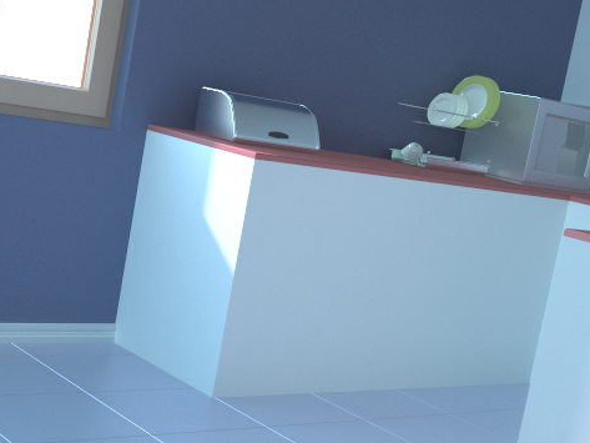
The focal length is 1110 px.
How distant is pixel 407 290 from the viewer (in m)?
3.77

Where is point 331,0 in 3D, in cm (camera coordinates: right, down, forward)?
(13, -81, 408)

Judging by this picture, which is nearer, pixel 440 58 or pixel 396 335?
pixel 396 335

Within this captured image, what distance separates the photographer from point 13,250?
3.48 m

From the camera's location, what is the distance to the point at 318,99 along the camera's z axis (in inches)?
163

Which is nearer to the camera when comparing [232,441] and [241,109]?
[232,441]

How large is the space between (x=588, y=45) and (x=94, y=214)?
248 cm

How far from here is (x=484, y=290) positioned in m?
4.03

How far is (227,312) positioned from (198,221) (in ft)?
1.05

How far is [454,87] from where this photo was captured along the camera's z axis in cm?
458

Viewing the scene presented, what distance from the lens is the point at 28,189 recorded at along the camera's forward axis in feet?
11.4

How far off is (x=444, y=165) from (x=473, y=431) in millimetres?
1191

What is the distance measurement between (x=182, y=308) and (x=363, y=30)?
4.52 ft

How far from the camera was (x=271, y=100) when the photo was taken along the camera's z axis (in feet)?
12.2

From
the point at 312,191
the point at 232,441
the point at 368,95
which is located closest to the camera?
the point at 232,441

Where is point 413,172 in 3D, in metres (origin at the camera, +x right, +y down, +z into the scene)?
(0.41, -0.17, 3.78)

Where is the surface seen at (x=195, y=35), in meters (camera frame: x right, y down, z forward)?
(-0.33, -0.62, 3.74)

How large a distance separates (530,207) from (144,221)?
1.44 metres

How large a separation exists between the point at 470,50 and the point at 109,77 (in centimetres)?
167

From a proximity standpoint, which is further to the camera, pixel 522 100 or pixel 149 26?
pixel 522 100

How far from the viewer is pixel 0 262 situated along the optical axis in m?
3.47

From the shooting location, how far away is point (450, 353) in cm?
399

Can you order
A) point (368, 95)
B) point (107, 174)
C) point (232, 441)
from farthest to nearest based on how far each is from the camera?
point (368, 95) → point (107, 174) → point (232, 441)
